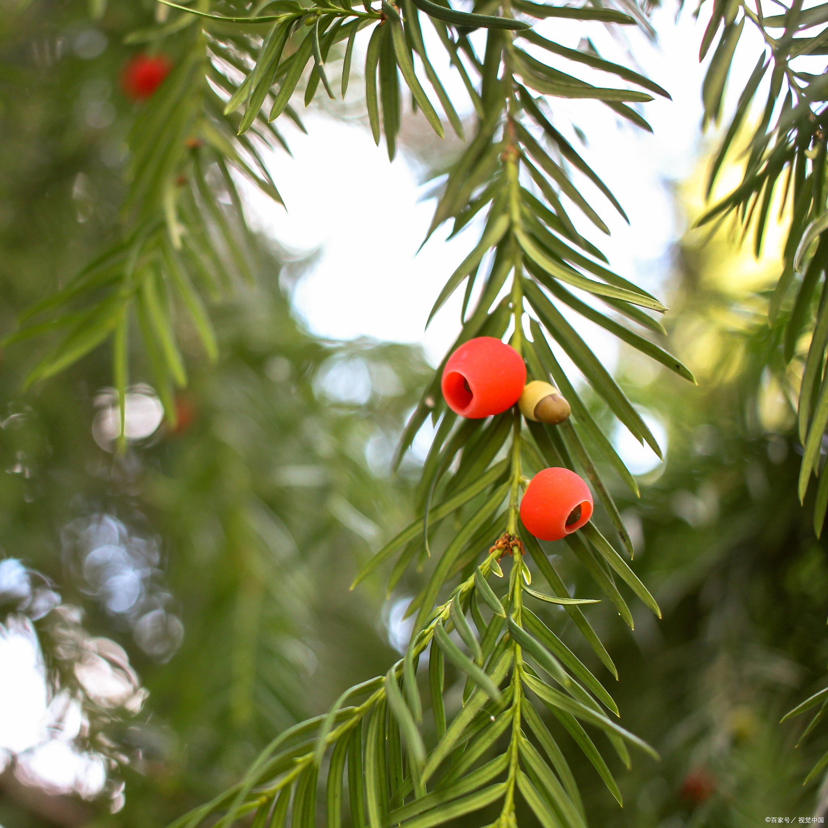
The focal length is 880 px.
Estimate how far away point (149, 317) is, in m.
0.134
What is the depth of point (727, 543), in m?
0.165
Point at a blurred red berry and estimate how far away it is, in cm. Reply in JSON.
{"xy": [144, 75], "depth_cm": 19.6}
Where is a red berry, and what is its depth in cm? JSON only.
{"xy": [484, 377], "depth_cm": 9.9}
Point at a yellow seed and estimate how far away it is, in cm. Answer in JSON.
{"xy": [543, 403], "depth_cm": 9.9}
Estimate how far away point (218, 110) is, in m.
0.134
